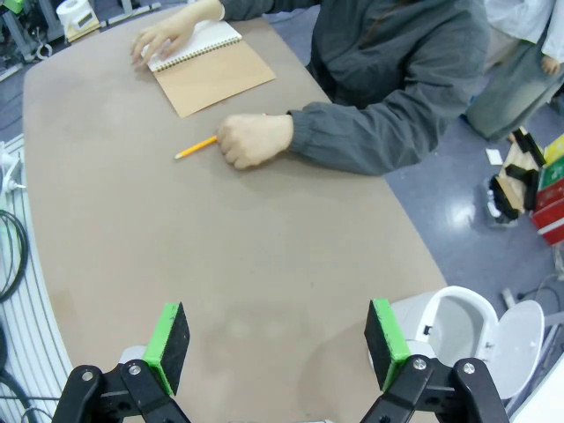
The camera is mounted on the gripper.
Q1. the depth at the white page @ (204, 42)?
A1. It's about 60.3cm away.

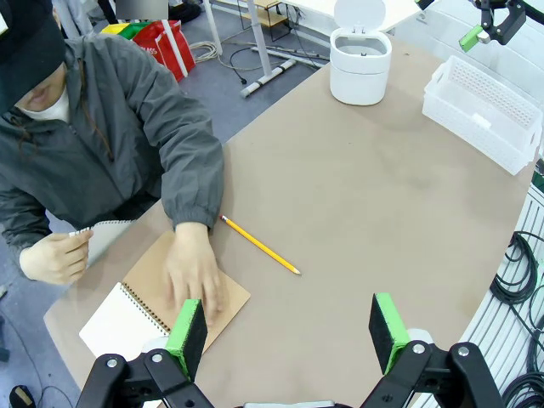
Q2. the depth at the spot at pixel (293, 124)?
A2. It's about 65.6cm away.

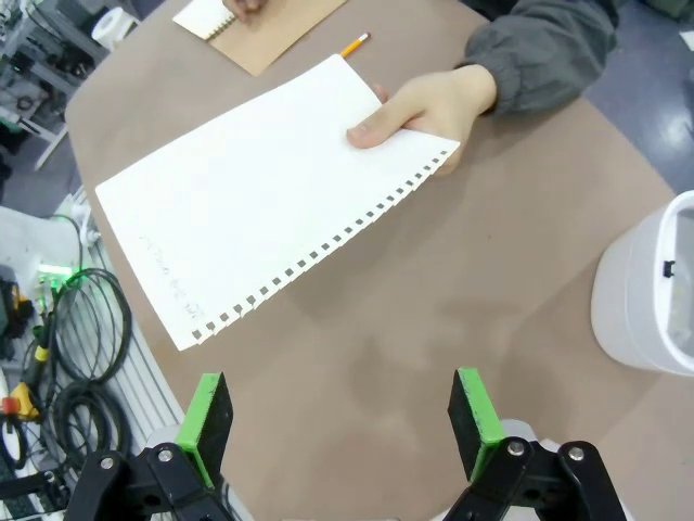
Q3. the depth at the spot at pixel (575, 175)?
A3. It's about 35.5cm away.

